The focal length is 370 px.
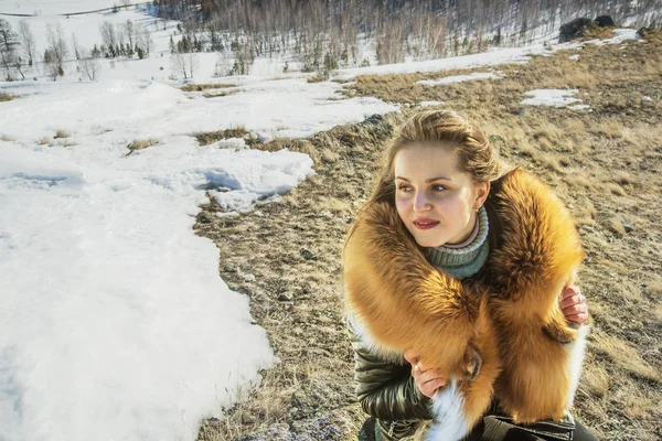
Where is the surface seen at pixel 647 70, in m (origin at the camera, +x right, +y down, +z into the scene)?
(11.99, -5.71, 14.10)

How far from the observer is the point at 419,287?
1103mm

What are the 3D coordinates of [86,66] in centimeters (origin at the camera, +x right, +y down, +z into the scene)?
(-2295, -1445, 3491)

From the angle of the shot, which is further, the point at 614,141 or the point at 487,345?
the point at 614,141

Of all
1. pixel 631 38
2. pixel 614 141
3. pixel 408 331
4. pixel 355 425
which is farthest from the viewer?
pixel 631 38

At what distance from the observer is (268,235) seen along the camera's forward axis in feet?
13.6

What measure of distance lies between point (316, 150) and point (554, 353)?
18.5 feet

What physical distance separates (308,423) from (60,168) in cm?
459

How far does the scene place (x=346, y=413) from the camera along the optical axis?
2043 mm

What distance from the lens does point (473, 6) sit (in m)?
56.8

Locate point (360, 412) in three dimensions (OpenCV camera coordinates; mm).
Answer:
(163, 1071, 2068)

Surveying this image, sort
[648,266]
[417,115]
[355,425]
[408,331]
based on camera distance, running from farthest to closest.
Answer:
[648,266]
[355,425]
[417,115]
[408,331]

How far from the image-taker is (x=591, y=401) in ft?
7.32

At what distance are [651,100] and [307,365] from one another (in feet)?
41.1

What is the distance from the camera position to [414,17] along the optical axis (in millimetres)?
56562

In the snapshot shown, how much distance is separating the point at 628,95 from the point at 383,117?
8.12 m

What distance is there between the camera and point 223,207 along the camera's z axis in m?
4.63

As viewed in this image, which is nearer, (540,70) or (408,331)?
(408,331)

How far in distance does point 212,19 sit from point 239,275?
6915 cm

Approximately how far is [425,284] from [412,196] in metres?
0.30

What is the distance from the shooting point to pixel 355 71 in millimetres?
22312

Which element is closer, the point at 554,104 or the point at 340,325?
the point at 340,325

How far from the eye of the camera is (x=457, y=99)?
11.6 m
